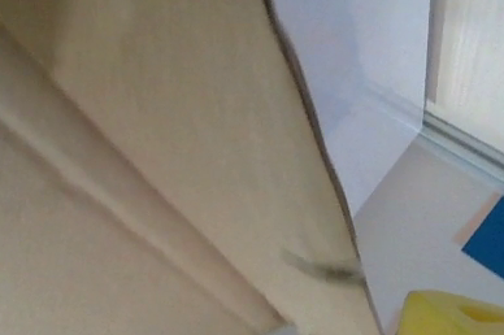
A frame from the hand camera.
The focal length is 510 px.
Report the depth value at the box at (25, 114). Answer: 18.0 cm
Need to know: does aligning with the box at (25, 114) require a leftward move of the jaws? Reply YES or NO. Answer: YES
